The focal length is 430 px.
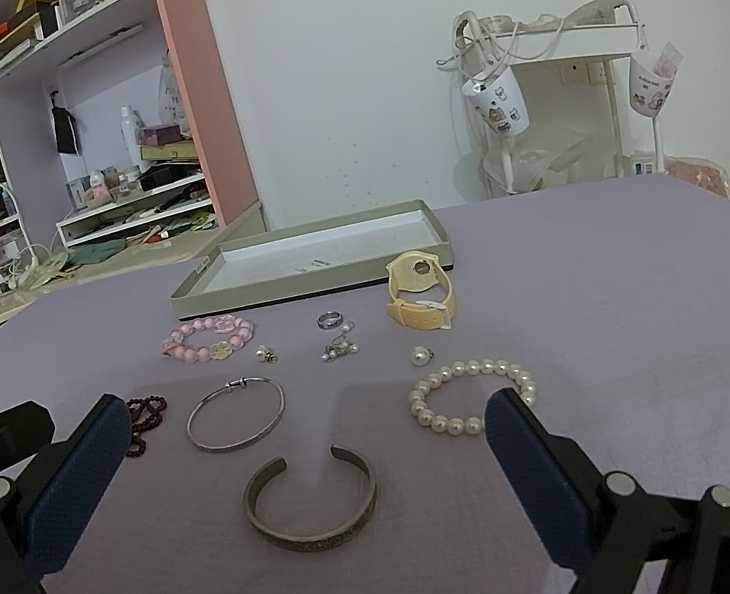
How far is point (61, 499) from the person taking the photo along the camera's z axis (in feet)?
0.201

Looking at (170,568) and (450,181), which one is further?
(450,181)

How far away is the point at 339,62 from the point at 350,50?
4.2cm

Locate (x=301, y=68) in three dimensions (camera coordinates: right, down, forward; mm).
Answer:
(-142, -555, 928)

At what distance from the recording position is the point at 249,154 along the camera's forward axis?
1.026 metres

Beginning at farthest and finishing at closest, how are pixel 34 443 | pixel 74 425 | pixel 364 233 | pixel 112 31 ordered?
pixel 112 31 > pixel 364 233 > pixel 74 425 > pixel 34 443

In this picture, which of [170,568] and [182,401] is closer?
[170,568]

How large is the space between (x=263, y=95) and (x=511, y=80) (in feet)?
2.051

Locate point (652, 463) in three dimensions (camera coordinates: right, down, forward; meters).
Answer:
(0.146, 0.083, 0.165)

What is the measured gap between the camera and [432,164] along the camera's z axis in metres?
1.019

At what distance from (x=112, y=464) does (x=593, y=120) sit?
117.4cm

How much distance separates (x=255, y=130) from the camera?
1.000m

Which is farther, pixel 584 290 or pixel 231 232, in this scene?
pixel 231 232

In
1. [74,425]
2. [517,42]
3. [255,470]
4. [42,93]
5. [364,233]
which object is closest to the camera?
[255,470]

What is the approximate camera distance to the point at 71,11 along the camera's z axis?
66.3cm

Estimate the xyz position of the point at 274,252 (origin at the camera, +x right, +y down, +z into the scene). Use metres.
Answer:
(-0.124, -0.061, 0.577)

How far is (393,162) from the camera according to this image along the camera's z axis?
1021mm

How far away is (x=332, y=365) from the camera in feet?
1.009

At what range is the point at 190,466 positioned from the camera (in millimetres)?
230

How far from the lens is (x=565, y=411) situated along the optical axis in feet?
0.710

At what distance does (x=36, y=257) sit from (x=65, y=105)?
467 millimetres

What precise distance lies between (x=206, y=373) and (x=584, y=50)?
0.800 m

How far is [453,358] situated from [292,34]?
93.5 centimetres
